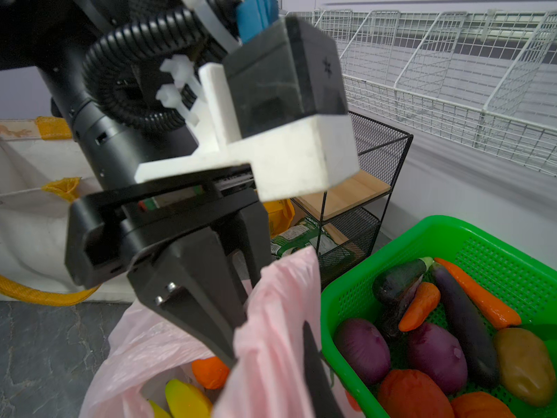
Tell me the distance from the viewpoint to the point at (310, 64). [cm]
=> I'd estimate 6cm.
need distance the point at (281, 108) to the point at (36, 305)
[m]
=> ~0.53m
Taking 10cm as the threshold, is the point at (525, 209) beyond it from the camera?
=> yes
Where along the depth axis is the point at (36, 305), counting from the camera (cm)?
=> Roughly 39cm.
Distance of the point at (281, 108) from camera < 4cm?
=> no
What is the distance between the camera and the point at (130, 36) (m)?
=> I'd say 0.08m.
